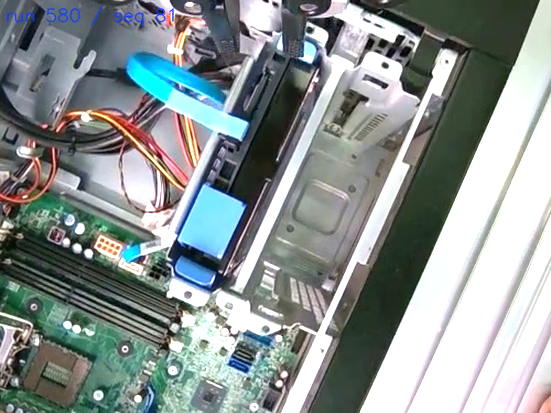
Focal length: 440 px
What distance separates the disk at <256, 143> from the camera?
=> around 19.1 centimetres
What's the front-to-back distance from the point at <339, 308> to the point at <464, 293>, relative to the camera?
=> around 16.4 centimetres
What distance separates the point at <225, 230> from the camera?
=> around 18.6 centimetres
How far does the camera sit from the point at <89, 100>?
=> around 34.1 centimetres
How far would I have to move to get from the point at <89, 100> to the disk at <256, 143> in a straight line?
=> around 20.9 centimetres
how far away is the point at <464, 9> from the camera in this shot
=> around 17.0 centimetres
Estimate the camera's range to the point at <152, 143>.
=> around 26.9 centimetres
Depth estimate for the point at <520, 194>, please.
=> around 34.2 centimetres
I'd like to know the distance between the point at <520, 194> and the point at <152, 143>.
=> around 28.3 centimetres
